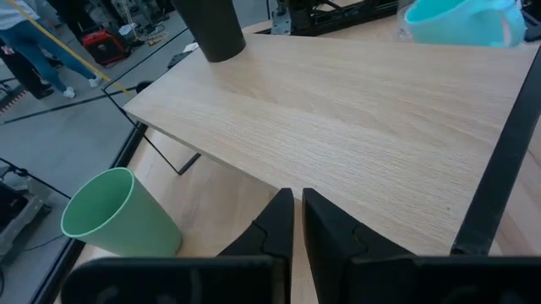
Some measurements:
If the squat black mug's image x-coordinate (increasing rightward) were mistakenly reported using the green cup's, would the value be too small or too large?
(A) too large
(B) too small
(B)
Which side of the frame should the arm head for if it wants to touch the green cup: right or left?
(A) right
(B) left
(B)
